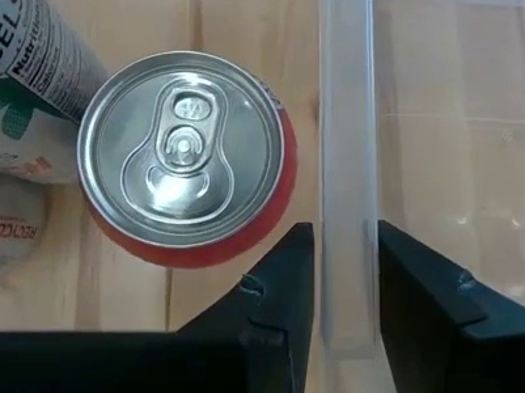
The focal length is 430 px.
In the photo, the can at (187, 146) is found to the left of the gripper.
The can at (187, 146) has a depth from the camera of 11 centimetres.
